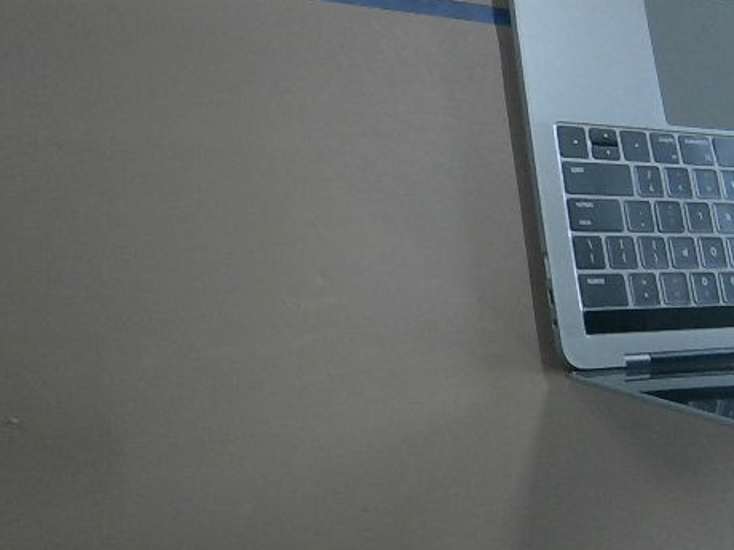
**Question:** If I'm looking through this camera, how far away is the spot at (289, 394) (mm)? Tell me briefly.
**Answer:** The estimated depth of the spot at (289, 394) from the camera is 291 millimetres.

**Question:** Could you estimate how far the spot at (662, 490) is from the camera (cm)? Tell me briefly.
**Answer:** In camera coordinates, the spot at (662, 490) has a depth of 34 centimetres.

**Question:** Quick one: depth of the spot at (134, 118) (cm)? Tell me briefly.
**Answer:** The range from the camera to the spot at (134, 118) is 30 centimetres.

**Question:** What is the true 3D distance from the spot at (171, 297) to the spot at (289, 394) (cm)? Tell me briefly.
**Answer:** The 3D distance between the spot at (171, 297) and the spot at (289, 394) comes to 6 centimetres.

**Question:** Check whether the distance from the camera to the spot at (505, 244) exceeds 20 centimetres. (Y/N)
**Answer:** Y.

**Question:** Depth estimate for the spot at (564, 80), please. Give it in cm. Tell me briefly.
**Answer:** Measured from the camera, the spot at (564, 80) is 37 centimetres away.

